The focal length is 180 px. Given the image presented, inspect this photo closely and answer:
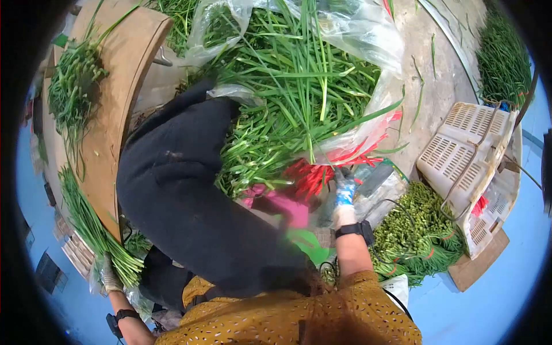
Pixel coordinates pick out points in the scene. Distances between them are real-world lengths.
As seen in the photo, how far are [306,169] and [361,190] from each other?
0.795ft

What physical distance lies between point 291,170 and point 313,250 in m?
0.285

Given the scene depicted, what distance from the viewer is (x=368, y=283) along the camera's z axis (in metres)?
0.219

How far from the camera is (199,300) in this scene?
0.245m

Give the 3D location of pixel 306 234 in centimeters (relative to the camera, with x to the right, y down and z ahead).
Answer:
(5.1, 16.6, 45.6)

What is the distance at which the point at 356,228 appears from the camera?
0.391 m

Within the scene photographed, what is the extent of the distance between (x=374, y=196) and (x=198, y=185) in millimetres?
670

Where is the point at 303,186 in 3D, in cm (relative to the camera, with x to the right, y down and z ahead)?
(5.8, 4.9, 64.2)

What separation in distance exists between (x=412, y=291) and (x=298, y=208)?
93.1cm

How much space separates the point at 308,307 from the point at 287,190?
489 millimetres

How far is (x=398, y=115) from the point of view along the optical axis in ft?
1.714

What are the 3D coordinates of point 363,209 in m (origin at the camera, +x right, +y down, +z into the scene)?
(0.328, 0.159, 0.703)

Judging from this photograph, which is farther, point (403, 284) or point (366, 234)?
point (403, 284)

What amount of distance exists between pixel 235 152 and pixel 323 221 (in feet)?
1.663

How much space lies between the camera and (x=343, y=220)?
0.422 meters

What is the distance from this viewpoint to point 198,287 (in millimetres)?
251

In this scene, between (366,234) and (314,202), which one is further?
(314,202)

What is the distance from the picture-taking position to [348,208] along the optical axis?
0.432m

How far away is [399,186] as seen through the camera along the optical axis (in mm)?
640

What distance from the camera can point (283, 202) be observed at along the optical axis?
24.24 inches
